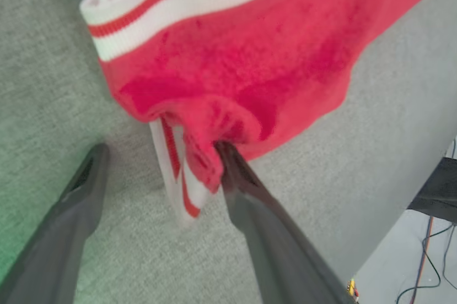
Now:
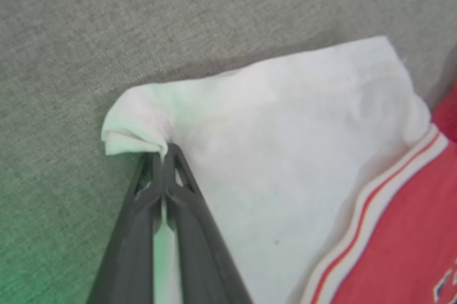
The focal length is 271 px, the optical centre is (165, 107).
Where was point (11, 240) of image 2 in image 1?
out of view
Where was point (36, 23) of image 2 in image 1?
out of view
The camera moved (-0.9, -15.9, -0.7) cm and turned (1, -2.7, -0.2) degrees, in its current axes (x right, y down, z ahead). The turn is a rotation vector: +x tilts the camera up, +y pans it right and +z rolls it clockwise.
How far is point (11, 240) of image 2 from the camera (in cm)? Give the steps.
Same point in image 1: out of view, so can't triangulate
Depth ~ 9.8 cm
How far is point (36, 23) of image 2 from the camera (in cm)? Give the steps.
Same point in image 1: out of view, so can't triangulate
Depth ~ 10.5 cm
